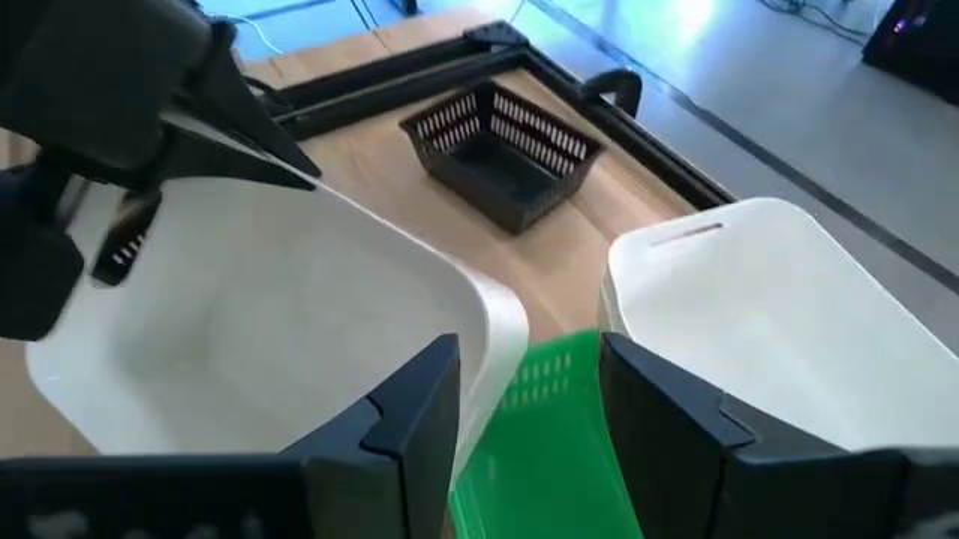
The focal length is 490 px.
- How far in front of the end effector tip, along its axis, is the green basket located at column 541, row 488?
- around 14 centimeters
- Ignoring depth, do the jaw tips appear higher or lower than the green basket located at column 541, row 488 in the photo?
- higher
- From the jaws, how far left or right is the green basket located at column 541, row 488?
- right 2 centimeters
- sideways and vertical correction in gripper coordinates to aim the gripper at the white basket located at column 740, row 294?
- right 18 centimeters and down 9 centimeters
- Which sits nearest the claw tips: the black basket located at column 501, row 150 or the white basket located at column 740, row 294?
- the white basket
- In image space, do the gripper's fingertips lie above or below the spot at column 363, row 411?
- above
